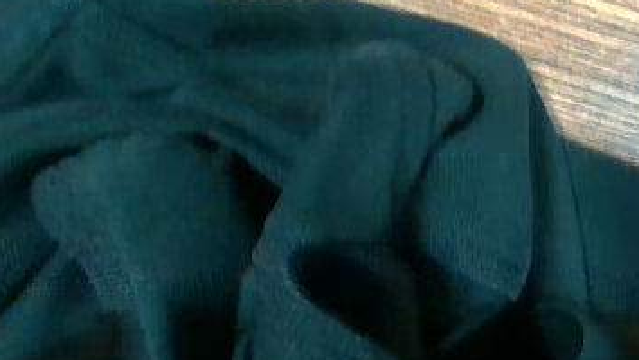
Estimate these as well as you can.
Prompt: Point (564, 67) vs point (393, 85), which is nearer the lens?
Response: point (393, 85)

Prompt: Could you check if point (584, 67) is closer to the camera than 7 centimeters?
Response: nope

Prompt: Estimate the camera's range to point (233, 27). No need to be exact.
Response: 13 centimeters

